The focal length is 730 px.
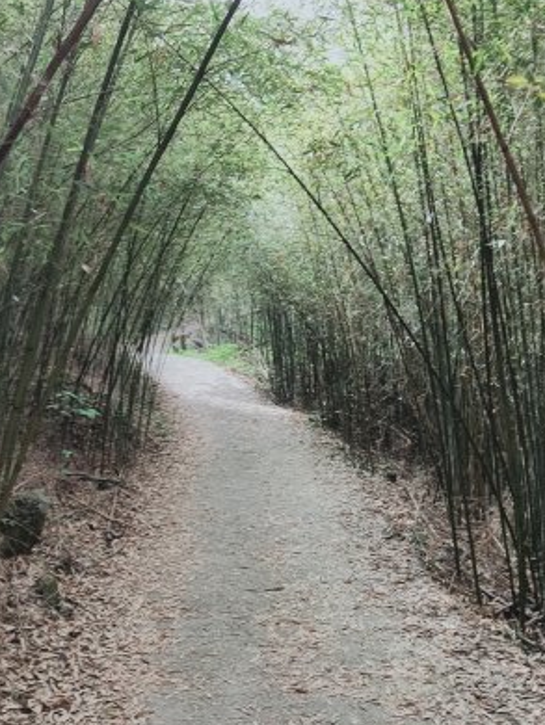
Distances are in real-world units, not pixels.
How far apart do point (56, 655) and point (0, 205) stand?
1.86 meters

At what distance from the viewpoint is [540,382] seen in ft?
10.1

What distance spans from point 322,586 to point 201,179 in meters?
3.02

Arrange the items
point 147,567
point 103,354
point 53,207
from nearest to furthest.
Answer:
point 53,207 < point 147,567 < point 103,354

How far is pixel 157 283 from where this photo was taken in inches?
243

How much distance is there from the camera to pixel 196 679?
2.93 m

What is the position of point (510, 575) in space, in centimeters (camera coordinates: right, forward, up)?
(105, 323, -93)

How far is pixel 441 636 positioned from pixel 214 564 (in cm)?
146

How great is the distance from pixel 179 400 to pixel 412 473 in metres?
4.71

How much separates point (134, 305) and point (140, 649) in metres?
3.81

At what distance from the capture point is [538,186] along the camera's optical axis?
2.82m

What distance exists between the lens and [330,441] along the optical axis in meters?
8.03

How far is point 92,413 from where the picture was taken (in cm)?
503

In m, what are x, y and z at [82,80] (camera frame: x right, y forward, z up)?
(-0.79, 2.98, 1.17)

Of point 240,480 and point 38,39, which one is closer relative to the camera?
point 38,39

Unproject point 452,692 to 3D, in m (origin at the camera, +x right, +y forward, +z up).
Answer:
(0.68, 2.79, -1.24)

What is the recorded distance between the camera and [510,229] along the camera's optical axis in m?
2.90

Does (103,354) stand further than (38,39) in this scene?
Yes

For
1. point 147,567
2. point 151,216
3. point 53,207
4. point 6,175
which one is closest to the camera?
point 6,175

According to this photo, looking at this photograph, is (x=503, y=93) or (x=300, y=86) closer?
(x=503, y=93)

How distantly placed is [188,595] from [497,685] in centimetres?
159

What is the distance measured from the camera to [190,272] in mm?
9550

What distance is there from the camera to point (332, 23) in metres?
4.06
